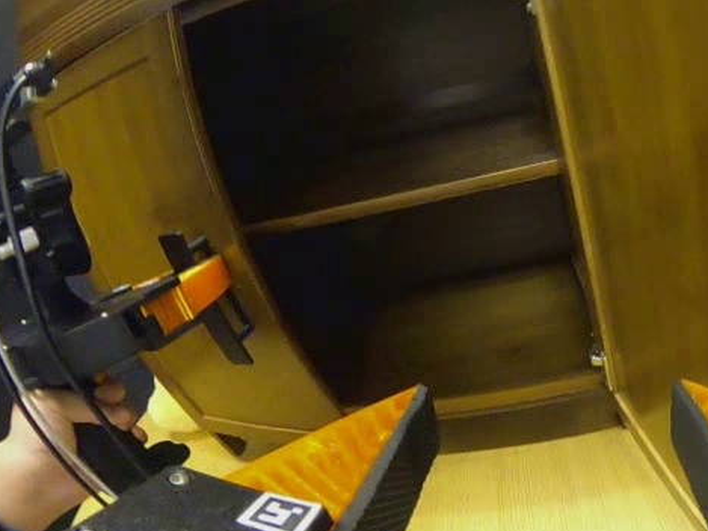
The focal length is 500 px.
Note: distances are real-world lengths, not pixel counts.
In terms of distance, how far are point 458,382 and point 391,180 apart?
28.1cm

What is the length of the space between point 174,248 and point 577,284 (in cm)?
53.9

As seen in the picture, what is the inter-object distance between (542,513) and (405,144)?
539 mm

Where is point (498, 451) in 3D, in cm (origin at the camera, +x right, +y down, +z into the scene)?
(15.7, 27.3, 55.6)

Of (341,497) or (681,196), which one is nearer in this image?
(341,497)

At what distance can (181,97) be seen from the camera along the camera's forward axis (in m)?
0.368

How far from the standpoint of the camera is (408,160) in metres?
0.522

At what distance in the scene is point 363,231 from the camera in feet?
2.726

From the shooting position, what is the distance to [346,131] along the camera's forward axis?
727mm

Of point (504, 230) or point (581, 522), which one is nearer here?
point (581, 522)

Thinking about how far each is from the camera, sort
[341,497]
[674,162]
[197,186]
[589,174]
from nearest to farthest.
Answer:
1. [341,497]
2. [674,162]
3. [589,174]
4. [197,186]

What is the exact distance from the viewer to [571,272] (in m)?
0.683

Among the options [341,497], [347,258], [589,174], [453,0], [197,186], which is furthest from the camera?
[347,258]

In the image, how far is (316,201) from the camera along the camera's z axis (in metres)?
0.469

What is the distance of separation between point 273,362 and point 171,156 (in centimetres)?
24.8

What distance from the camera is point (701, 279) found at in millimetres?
155

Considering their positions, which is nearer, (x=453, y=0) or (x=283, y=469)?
(x=283, y=469)

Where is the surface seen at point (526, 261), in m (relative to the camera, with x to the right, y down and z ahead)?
(0.286, -0.004, 0.772)

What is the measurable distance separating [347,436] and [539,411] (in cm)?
54.0

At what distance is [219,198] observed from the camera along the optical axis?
0.403 meters

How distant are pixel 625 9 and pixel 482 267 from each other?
68.7cm

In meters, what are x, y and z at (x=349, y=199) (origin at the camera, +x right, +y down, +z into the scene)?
(-0.005, -0.067, 0.447)

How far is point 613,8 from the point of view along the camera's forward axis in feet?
0.497
